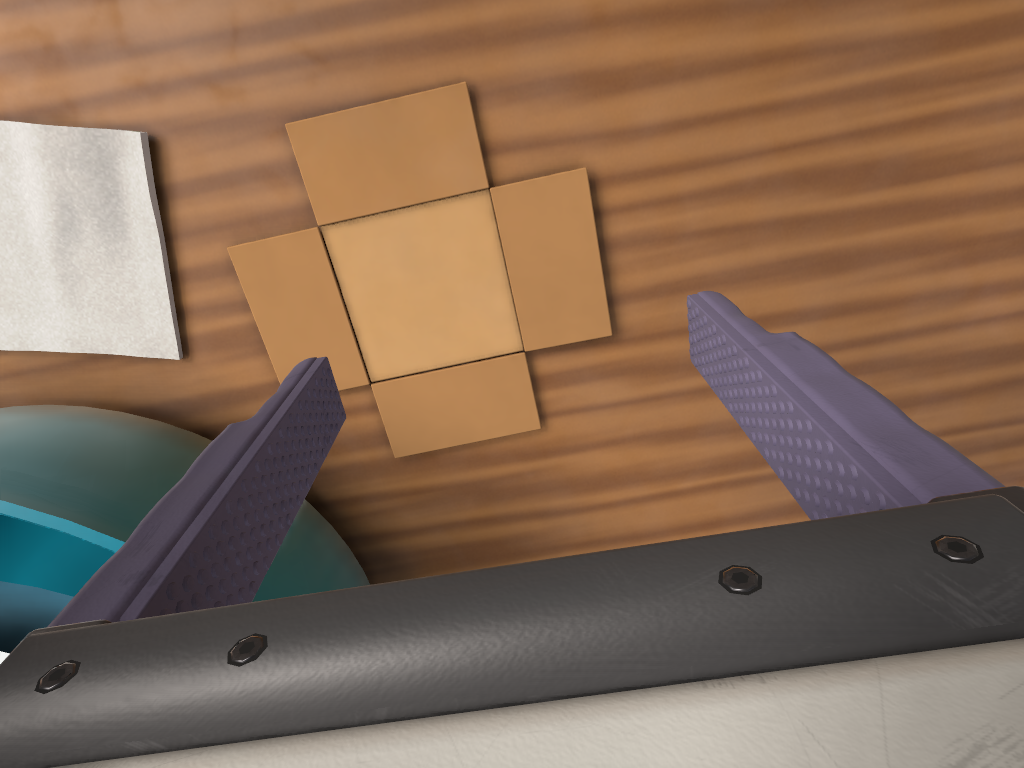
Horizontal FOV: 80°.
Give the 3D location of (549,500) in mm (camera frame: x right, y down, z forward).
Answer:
(26, 82, 429)

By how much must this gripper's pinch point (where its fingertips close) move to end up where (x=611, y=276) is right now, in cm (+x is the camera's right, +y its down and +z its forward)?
(6.1, -5.6, 16.1)

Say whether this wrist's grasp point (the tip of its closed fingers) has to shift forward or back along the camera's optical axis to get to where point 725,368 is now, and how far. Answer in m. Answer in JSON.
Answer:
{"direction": "back", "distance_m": 0.039}

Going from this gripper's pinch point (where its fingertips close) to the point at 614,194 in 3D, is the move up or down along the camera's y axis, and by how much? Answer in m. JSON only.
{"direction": "up", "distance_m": 0.100}

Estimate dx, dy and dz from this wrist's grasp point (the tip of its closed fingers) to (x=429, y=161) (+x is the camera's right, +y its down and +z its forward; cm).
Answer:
(-4.5, -11.3, 12.7)

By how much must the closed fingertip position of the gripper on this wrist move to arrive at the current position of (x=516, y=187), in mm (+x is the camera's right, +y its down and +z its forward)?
(3, -101, 133)

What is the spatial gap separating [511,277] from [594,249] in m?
0.051

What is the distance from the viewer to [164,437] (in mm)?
358

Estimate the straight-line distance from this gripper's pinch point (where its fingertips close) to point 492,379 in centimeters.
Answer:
17.9

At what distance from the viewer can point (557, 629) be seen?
68 mm

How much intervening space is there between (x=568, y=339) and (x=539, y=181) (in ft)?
0.311

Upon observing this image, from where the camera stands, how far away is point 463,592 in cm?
7.6

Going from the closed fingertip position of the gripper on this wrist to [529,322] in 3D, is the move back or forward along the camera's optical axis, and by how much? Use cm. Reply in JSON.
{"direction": "forward", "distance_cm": 16.4}

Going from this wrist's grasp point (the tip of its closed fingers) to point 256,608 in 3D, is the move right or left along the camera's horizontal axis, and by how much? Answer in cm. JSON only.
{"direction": "left", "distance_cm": 3.3}

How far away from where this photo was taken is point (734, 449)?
0.418 m

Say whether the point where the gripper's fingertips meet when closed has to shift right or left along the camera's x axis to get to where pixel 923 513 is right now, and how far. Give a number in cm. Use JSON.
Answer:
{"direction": "right", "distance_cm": 5.1}

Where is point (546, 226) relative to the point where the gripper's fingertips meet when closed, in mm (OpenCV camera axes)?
(20, -81, 141)

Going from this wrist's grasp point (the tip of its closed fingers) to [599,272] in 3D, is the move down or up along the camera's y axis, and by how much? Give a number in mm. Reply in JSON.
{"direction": "up", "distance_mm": 57}

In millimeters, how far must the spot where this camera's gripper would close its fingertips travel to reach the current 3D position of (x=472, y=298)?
167

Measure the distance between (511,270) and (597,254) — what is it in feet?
0.167
